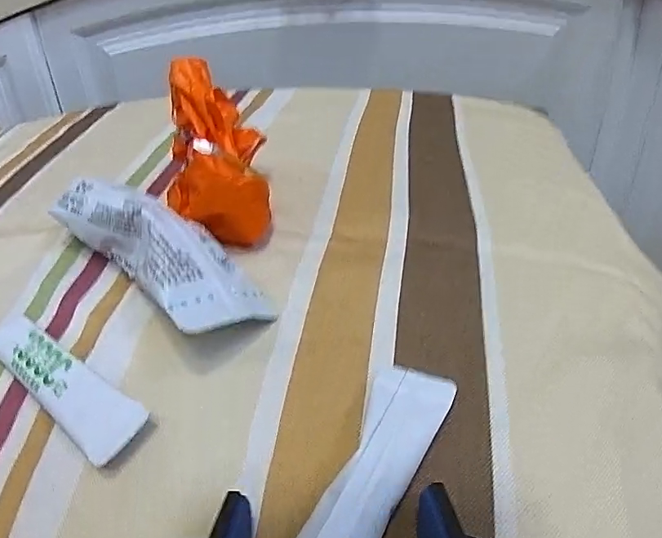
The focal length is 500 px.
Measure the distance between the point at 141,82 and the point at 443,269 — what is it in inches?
22.88

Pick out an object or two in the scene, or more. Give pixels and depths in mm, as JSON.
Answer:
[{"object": "plain white long wrapper", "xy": [356, 526], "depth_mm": 110}, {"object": "orange crumpled bag", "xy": [217, 175], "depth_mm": 191}, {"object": "striped tablecloth", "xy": [564, 290], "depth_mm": 182}, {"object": "grey printed wrapper", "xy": [164, 253], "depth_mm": 165}]

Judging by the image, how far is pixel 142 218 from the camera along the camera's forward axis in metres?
0.178

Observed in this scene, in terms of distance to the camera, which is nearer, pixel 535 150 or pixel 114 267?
pixel 114 267

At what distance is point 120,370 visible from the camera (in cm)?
16.0

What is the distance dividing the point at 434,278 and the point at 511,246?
43 mm

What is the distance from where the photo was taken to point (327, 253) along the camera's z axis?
20.3 centimetres

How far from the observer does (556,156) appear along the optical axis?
0.283 meters

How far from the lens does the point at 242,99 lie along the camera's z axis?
379 millimetres

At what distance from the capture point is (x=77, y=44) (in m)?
0.575

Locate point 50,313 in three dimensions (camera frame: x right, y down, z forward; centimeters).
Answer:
(-11.9, 1.3, 18.9)

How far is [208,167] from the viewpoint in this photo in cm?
19.1

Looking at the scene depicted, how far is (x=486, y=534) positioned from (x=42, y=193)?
12.31 inches

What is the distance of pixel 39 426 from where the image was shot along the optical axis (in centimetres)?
14.3

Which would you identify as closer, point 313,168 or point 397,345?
point 397,345

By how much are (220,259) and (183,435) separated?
2.63 inches

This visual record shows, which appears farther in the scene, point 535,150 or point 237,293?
point 535,150

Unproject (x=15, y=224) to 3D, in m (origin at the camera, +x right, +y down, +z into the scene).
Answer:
(-0.187, -0.036, 0.258)
